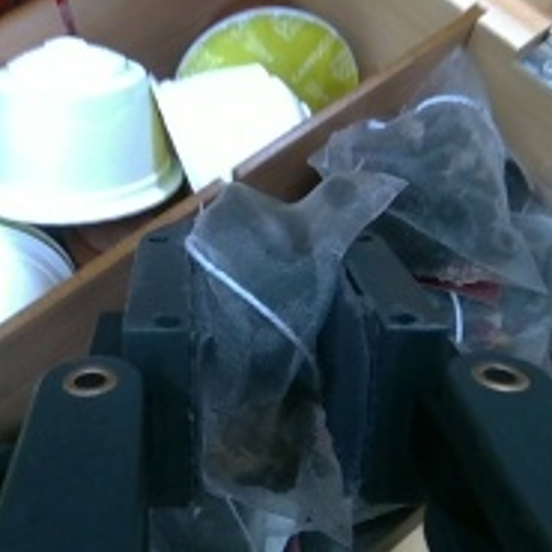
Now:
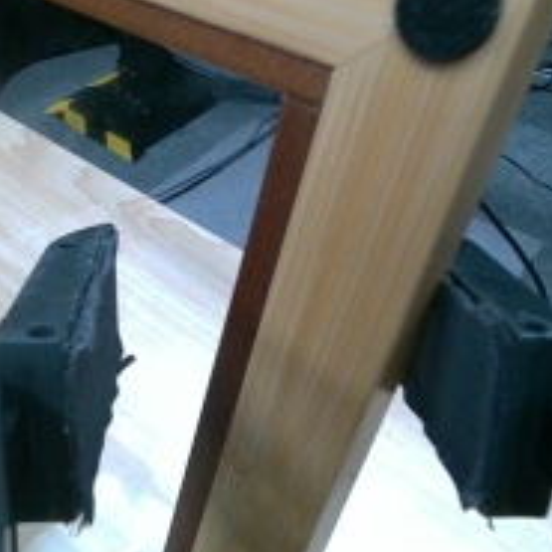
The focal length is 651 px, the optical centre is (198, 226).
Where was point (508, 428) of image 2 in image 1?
on the gripper
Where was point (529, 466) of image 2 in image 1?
on the gripper
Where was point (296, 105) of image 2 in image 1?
moved
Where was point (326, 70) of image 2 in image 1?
moved
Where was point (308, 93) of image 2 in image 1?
moved
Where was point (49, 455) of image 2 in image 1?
on the gripper
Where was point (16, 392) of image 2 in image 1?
on the gripper
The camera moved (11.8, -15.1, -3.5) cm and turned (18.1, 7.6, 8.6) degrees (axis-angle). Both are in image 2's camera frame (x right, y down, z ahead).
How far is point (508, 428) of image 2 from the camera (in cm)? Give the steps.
In image 1: it moves with the camera, so can't triangulate
Depth ~ 7.1 cm
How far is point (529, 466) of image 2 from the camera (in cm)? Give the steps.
In image 1: it moves with the camera, so can't triangulate
Depth ~ 7.3 cm
